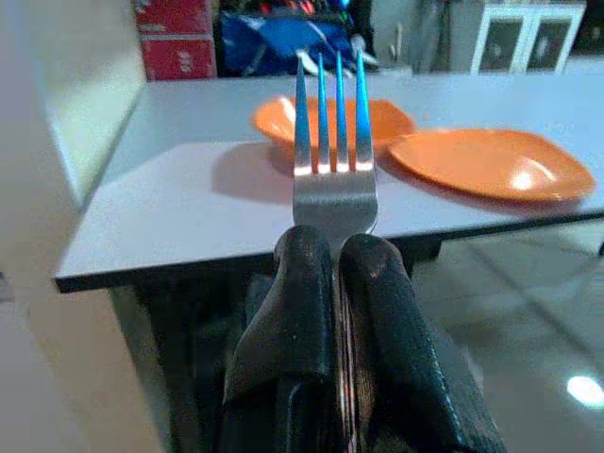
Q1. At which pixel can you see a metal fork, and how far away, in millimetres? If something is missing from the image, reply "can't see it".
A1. 334,199, 116 mm

